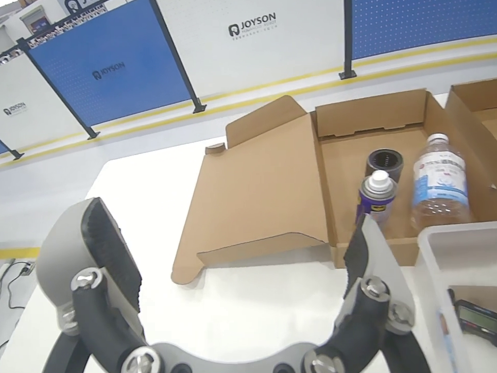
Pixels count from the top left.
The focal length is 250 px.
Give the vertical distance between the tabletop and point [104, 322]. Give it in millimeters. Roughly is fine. 300
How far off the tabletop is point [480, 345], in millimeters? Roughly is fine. 0
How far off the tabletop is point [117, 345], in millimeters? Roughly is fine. 300
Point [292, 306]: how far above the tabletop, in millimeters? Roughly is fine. 0
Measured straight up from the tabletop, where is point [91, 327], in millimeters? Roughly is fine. 301
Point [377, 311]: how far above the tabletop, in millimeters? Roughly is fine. 274
